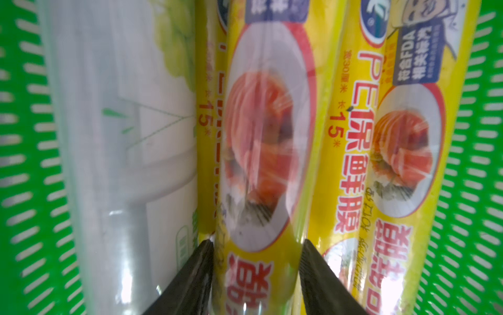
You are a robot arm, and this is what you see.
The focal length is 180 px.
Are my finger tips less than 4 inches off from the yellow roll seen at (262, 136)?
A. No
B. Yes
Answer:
B
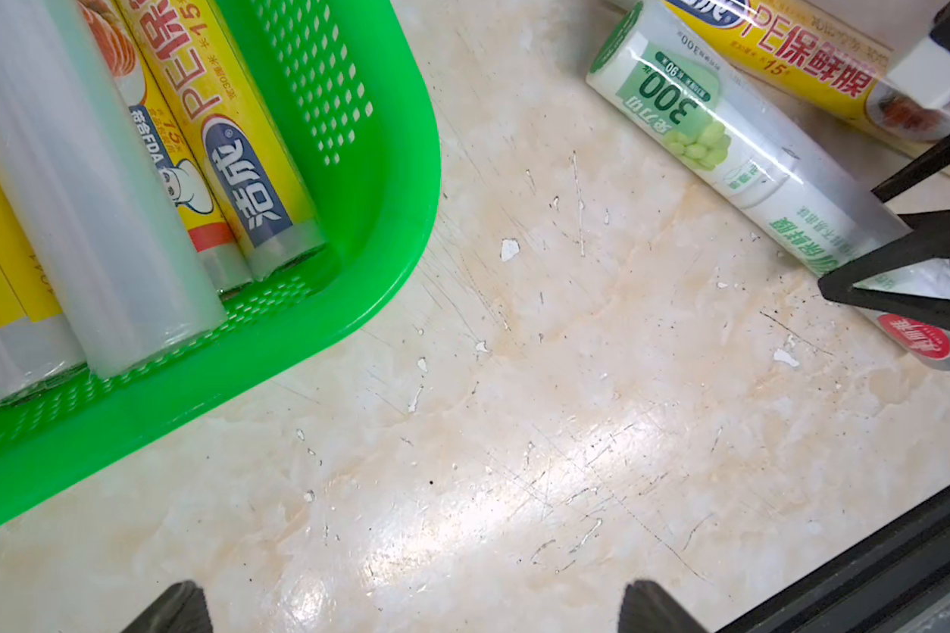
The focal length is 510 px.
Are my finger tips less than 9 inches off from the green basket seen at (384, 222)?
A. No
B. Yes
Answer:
B
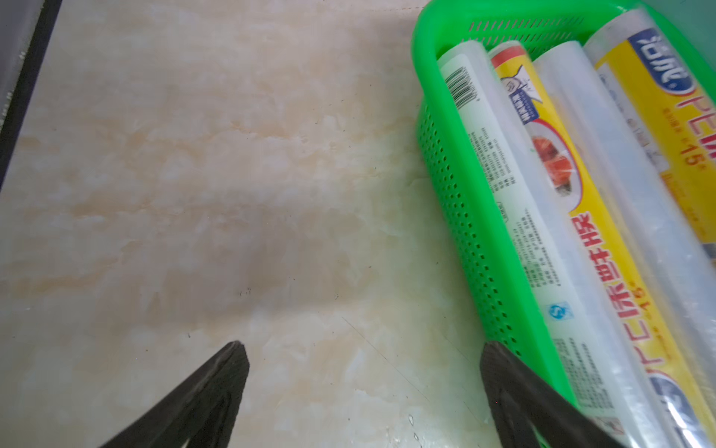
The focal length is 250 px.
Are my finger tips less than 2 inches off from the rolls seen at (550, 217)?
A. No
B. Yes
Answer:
A
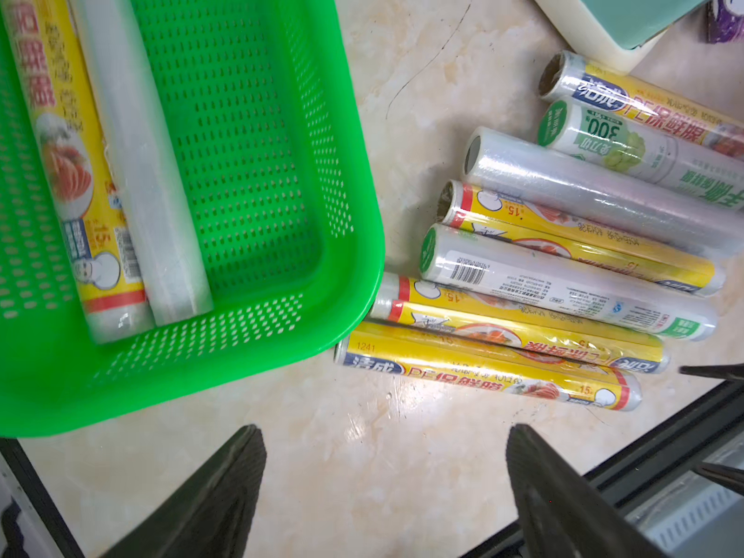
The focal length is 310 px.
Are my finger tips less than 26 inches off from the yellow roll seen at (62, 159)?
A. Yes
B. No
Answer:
A
